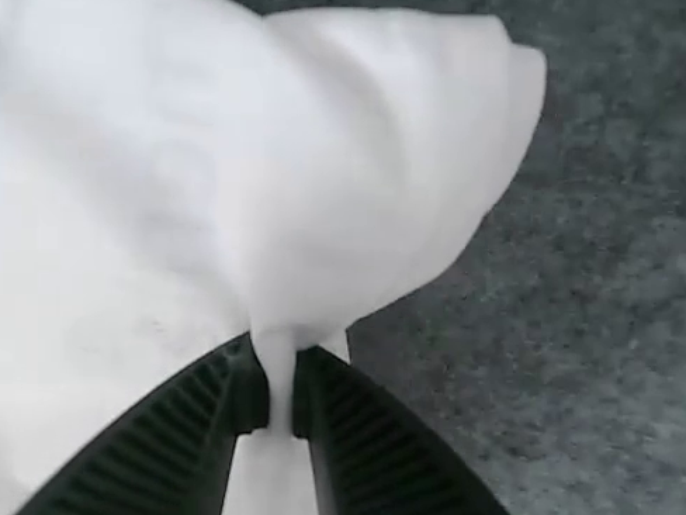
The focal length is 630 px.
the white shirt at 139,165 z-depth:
135 mm.
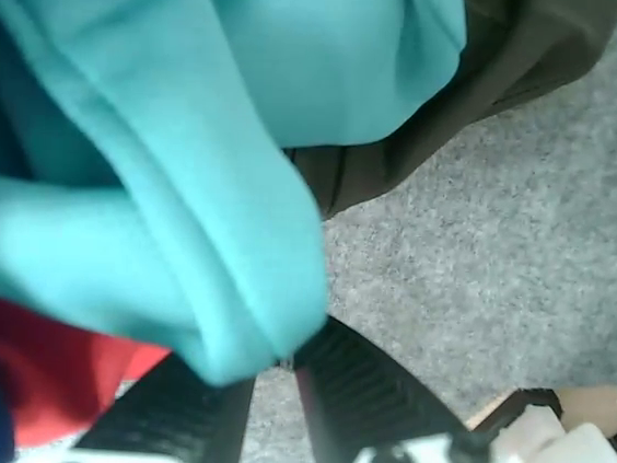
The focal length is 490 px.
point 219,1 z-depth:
73 mm.
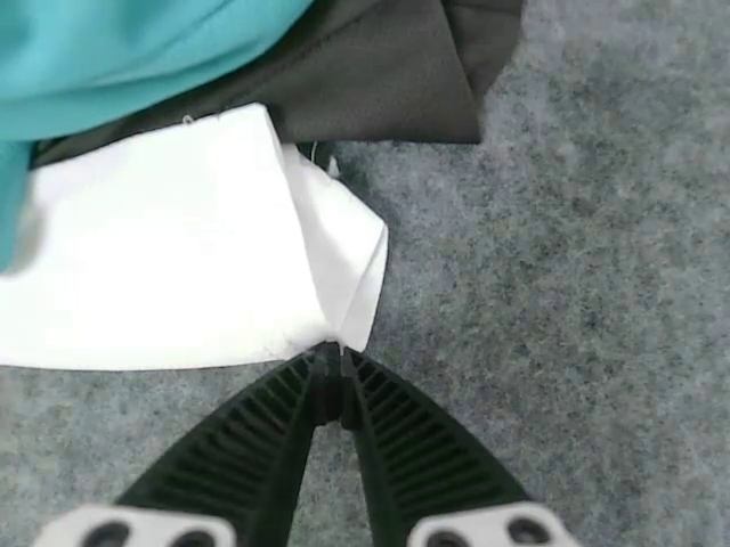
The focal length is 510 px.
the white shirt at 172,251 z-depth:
128 mm.
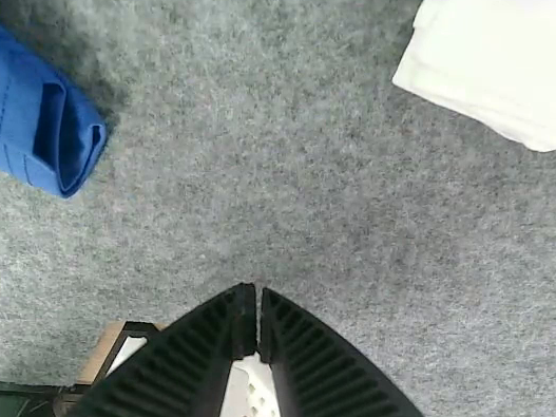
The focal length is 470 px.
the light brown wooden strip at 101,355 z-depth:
258 mm.
